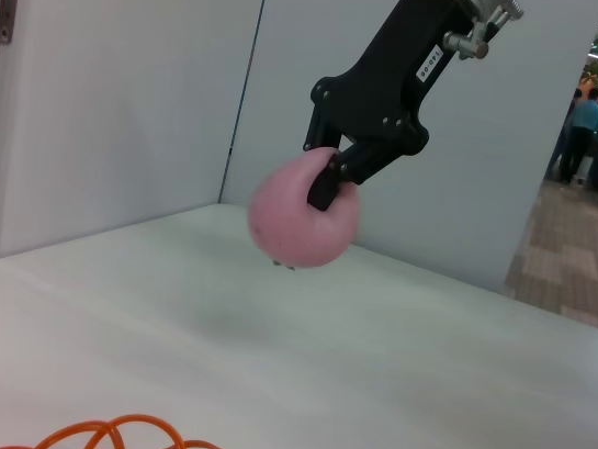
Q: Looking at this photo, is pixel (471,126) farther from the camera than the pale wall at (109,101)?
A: Yes.
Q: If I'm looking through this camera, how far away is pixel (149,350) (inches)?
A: Approx. 19.4 inches.
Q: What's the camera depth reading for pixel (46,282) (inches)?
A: Approx. 22.2 inches.
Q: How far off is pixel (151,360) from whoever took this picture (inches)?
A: Approx. 18.8 inches.
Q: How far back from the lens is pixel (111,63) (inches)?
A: Approx. 25.4 inches.
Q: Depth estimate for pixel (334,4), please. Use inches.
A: Approx. 34.2 inches.
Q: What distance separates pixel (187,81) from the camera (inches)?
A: Approx. 30.7 inches.
